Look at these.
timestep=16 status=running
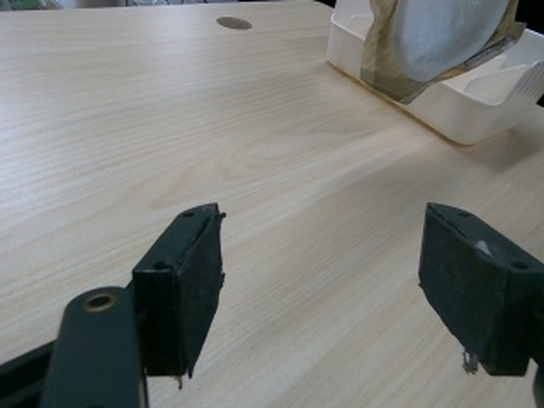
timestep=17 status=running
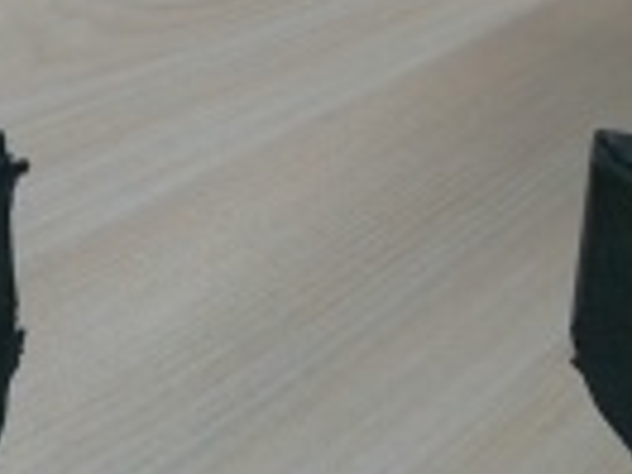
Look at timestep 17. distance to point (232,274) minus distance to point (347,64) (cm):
-6.3
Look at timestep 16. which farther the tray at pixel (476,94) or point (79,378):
tray at pixel (476,94)
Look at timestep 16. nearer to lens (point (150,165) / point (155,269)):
point (155,269)
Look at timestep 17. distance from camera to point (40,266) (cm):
21.4
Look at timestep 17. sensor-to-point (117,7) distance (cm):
27.9
